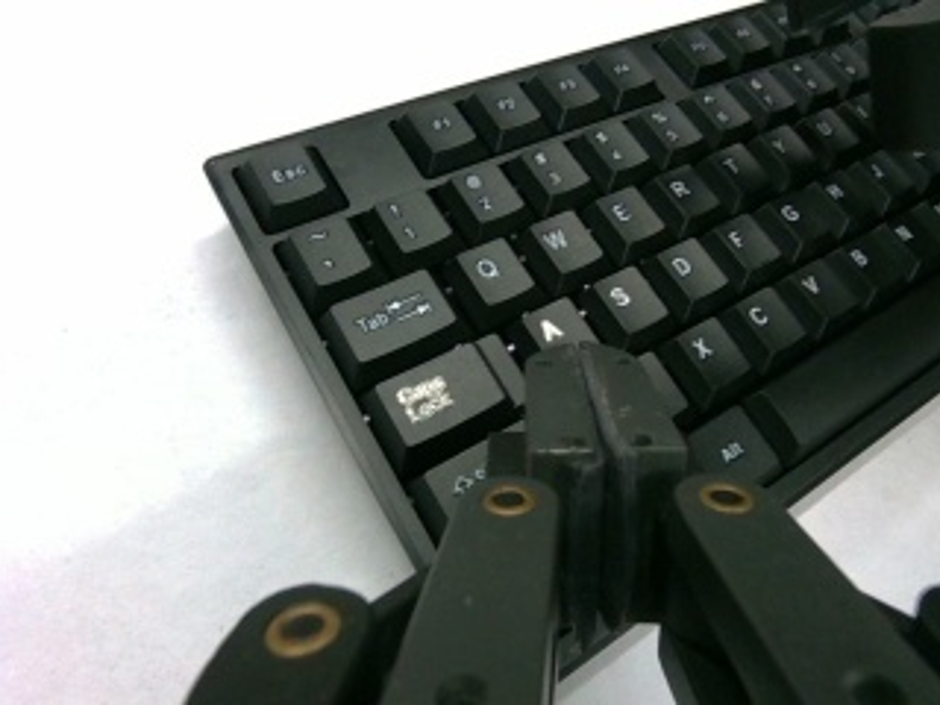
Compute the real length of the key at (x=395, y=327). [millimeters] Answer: 25 millimeters
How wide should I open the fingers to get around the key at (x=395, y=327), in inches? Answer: 0.7 inches
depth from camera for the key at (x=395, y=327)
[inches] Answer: 5.0 inches
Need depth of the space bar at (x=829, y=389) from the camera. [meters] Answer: 0.143 meters
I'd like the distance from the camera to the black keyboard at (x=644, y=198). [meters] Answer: 0.161 meters
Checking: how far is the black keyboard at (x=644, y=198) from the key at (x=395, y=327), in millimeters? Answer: 74 millimeters
